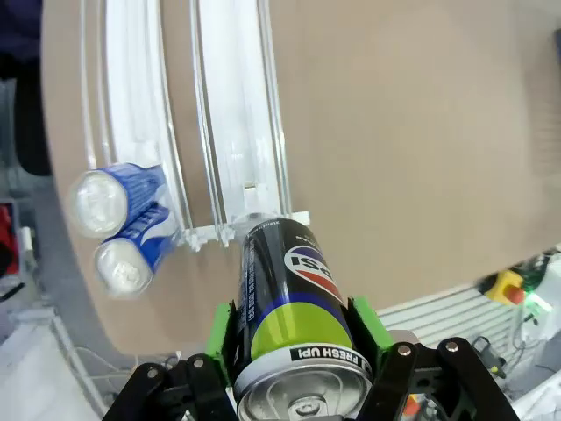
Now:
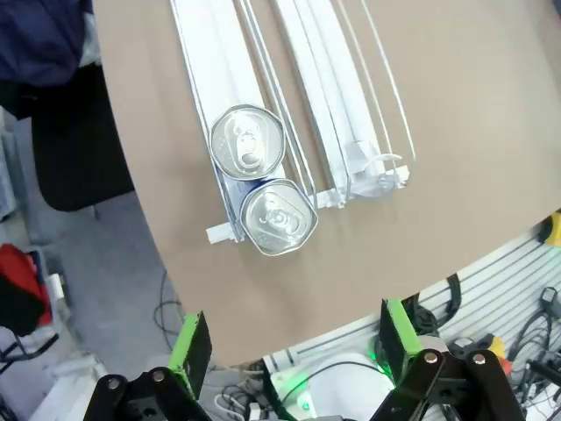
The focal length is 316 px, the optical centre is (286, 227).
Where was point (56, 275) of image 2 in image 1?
[27, 228]
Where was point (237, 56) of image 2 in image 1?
[151, 86]
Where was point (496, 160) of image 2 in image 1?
[421, 215]
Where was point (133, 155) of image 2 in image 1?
[59, 168]
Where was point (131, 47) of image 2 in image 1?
[67, 66]
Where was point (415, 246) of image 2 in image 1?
hidden
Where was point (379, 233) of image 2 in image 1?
hidden
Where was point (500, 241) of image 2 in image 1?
[409, 296]
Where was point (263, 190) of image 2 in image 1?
[108, 247]
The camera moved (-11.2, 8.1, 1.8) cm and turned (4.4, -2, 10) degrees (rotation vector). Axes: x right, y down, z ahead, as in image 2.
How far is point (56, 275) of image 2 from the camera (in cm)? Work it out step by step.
In image 1: (27, 228)
Lens distortion: too large to triangulate
Depth by eye ≈ 107.8 cm
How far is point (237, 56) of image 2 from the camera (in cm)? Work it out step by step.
In image 1: (151, 86)
Lens distortion: too large to triangulate
Depth by eye ≈ 31.5 cm
